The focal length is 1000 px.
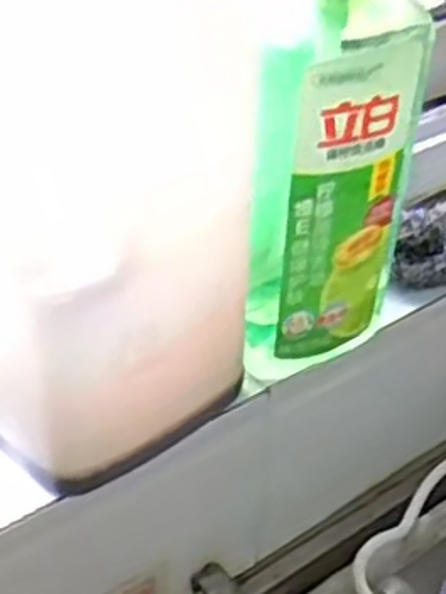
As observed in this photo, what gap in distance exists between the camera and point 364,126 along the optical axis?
1.806 ft

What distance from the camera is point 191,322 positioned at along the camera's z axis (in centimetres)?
54.9

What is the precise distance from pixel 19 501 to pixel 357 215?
0.818 ft

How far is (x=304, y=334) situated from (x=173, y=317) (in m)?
0.108

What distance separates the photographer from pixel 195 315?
0.551 metres

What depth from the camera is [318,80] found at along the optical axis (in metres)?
0.527

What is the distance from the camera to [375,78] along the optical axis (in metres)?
0.542

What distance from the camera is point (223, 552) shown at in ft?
2.278

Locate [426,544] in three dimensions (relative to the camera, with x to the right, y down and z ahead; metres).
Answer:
(0.145, 0.175, 0.689)

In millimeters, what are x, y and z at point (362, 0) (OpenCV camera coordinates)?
(118, -242, 876)

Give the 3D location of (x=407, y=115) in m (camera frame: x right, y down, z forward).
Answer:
(0.102, -0.097, 0.563)

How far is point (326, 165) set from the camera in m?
0.553

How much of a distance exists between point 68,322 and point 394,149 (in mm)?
209

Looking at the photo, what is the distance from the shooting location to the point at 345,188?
0.569 metres

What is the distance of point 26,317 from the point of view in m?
0.489

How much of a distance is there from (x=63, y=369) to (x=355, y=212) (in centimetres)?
19.5
